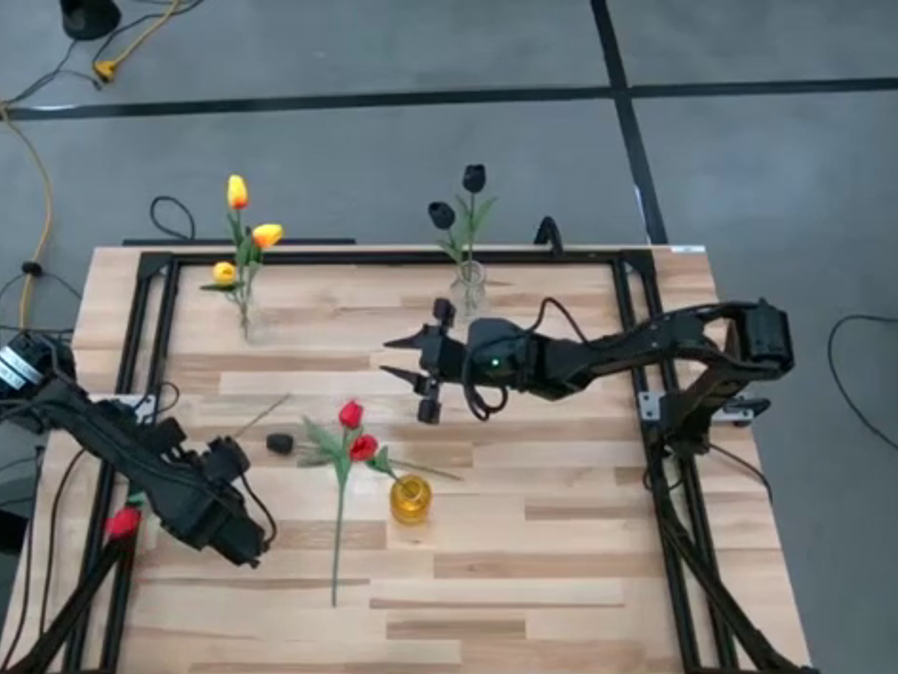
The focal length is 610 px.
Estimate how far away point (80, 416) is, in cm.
63.9
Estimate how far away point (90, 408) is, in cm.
64.4
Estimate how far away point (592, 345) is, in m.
0.783
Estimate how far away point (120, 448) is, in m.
0.651
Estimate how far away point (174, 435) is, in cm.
82.7
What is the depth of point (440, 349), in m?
0.813
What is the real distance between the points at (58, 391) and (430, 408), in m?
0.465
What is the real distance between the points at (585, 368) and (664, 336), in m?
0.110
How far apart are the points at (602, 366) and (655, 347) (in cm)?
7.6
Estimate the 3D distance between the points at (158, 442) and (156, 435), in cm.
1.1
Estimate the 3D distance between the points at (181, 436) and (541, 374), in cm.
49.8
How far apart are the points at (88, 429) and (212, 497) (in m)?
0.150
